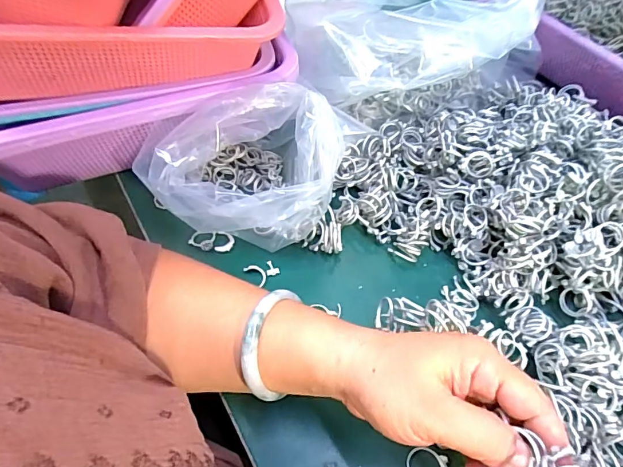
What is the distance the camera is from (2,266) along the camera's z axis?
208 millimetres

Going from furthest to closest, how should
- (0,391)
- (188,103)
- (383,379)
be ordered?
(188,103) → (383,379) → (0,391)

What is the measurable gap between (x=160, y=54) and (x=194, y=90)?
39 millimetres

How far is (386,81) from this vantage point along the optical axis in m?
0.382

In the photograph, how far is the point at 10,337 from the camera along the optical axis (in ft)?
0.592

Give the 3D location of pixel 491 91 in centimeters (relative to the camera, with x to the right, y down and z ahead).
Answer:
(19.2, -15.2, 44.1)

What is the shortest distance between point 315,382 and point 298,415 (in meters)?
0.078

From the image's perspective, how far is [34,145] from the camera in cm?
34.3

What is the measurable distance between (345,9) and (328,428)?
13.03 inches

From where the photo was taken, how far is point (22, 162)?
1.189 ft

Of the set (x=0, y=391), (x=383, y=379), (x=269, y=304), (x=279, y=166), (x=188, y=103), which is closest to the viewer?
(x=0, y=391)

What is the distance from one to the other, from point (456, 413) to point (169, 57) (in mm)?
321

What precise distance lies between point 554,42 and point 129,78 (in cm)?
43.9

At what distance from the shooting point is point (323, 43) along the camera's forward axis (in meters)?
0.387

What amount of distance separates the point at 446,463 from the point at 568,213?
207 mm

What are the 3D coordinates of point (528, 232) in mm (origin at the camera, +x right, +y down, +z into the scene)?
(169, -1, 320)

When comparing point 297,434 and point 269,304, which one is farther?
point 297,434

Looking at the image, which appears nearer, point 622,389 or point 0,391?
point 0,391

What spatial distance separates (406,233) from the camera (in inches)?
14.49

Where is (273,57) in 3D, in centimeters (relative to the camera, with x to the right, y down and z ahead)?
(-3.4, -16.3, 39.6)

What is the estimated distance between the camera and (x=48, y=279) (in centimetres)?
22.9

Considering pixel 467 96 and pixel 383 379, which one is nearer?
pixel 383 379

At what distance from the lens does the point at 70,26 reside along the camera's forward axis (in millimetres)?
299
